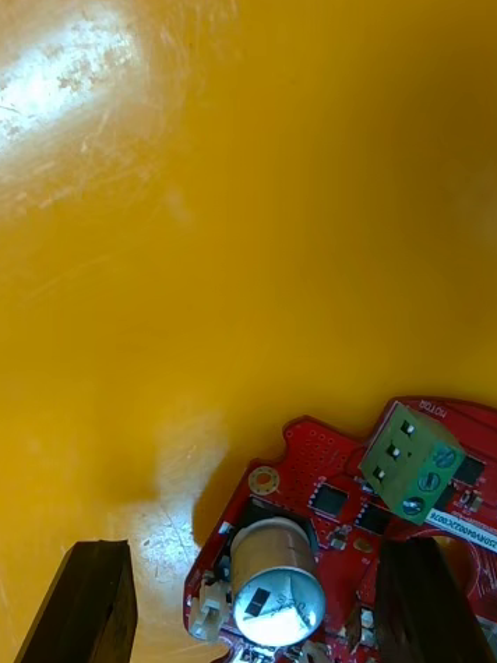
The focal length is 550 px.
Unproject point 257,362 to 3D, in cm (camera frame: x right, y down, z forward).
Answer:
(0.2, 0.6, 10.6)

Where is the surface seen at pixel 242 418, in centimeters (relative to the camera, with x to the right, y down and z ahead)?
(-0.1, 1.7, 10.9)

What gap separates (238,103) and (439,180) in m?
0.037

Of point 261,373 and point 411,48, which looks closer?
point 411,48

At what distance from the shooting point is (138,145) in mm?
89

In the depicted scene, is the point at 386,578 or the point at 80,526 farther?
the point at 80,526

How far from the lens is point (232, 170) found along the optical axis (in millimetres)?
91

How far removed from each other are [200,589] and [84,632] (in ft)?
0.097

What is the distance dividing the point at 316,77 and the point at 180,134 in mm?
24

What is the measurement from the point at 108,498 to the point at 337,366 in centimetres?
5.3

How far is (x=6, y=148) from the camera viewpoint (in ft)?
0.289

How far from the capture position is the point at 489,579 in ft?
0.379

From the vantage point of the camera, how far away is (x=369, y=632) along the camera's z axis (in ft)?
0.376

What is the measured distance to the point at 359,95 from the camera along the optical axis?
0.286ft

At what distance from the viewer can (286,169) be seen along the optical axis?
9.1 centimetres

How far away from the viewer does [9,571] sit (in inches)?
4.75

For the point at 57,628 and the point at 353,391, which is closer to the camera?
the point at 57,628

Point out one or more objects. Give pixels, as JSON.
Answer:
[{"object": "round red circuit board", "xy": [411, 521]}]
